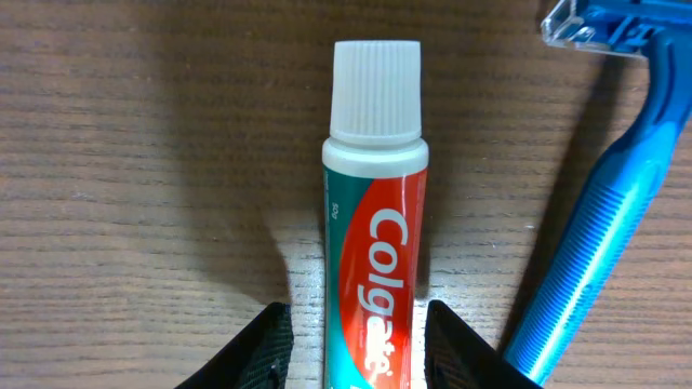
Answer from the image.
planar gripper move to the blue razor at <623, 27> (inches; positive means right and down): [+2.2, -2.8]
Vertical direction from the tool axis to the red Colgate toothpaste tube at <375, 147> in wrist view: up
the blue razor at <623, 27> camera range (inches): 2.7
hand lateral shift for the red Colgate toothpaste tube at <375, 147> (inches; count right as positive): +0.2
